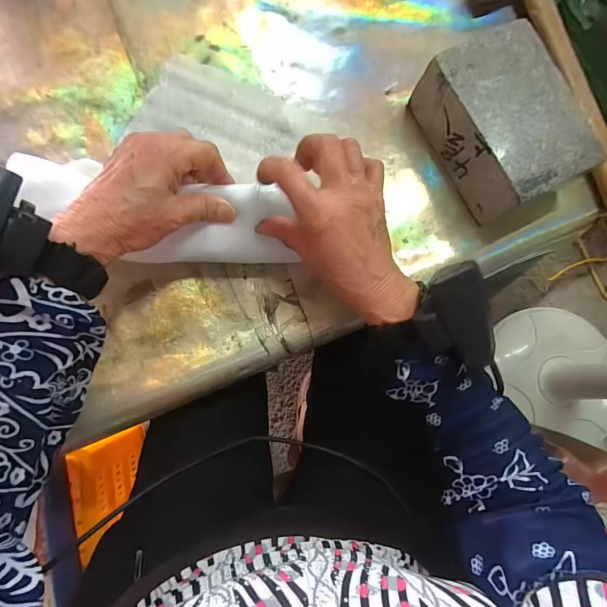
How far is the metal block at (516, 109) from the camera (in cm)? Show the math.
Edge pixels: (468, 35), (553, 192)
Actual size ≈ 16.8 cm
Size in pixels = √((553 − 468)² + (192 − 35)²) = 179 px
Focal length ≈ 360 px
Distance from the camera = focal length × actual size ÷ size in pixels = 360 × 16.8 ÷ 179 = 33.8 cm
